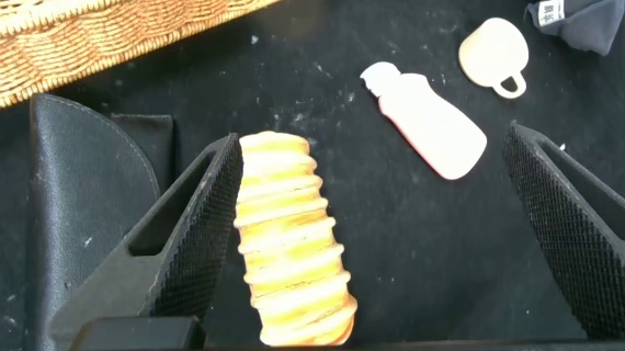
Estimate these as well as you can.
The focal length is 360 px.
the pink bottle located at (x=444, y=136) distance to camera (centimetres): 28.7
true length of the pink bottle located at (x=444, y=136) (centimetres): 11.6
